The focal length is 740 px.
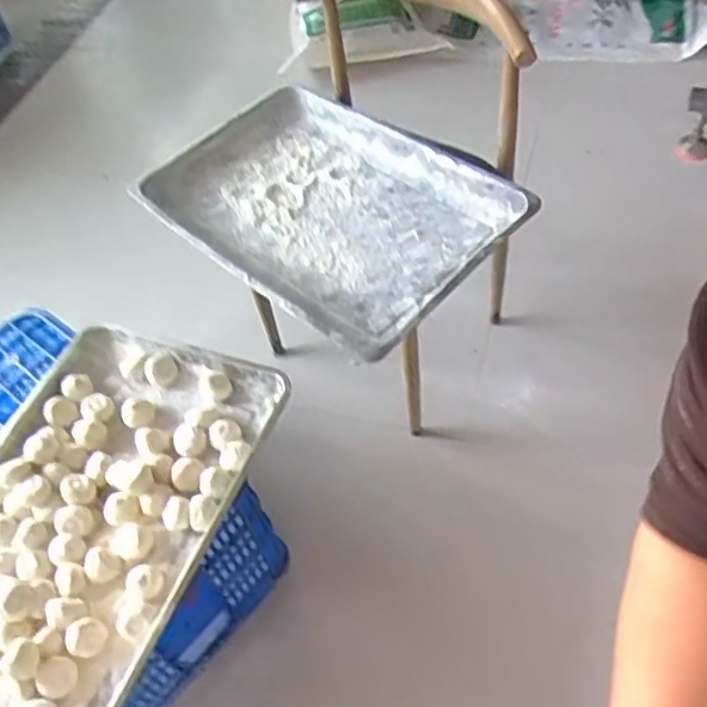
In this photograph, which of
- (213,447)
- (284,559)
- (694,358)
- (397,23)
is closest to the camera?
(694,358)

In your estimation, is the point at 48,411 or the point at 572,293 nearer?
the point at 48,411

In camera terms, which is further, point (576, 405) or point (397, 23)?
point (397, 23)

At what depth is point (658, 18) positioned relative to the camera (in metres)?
1.936

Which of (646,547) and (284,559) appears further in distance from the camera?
(284,559)

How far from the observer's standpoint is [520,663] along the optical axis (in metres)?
1.276

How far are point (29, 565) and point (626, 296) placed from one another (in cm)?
142.9

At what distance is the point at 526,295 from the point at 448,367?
27.3cm

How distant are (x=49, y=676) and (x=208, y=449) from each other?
1.140ft

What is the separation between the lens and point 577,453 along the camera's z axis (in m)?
1.407

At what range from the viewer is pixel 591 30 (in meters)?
1.941

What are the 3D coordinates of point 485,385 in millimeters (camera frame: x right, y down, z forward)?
(265, 64, 1493)

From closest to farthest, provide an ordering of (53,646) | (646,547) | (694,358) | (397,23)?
(694,358) → (646,547) → (53,646) → (397,23)

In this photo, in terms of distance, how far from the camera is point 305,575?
129.3 centimetres

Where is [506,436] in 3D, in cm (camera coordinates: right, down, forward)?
(29.5, 16.0, 143.0)

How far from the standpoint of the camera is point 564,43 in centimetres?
192.6

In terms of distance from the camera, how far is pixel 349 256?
3.791ft

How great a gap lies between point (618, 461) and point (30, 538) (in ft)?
3.325

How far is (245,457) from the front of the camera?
41.18 inches

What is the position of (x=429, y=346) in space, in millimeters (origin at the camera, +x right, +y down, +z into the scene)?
(148, -13, 1446)

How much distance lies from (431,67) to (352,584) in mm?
1319

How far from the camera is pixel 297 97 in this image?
129.1 cm

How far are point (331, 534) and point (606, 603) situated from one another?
1.636ft
